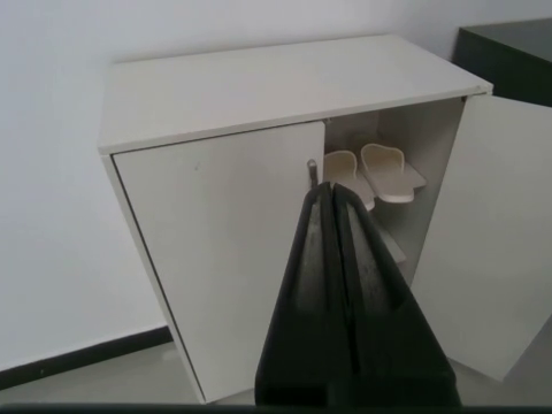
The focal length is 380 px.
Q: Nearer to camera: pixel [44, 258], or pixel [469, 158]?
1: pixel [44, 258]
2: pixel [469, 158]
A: 2: pixel [469, 158]
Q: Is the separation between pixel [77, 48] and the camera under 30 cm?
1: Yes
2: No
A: 2: No
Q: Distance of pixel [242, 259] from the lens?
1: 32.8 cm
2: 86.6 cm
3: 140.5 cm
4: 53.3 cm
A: 4: 53.3 cm
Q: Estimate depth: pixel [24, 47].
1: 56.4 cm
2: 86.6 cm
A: 1: 56.4 cm
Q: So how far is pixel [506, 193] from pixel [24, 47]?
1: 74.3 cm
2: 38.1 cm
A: 1: 74.3 cm
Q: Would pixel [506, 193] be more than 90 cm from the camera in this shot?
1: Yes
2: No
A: 2: No
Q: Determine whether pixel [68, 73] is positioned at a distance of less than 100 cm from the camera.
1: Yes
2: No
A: 1: Yes
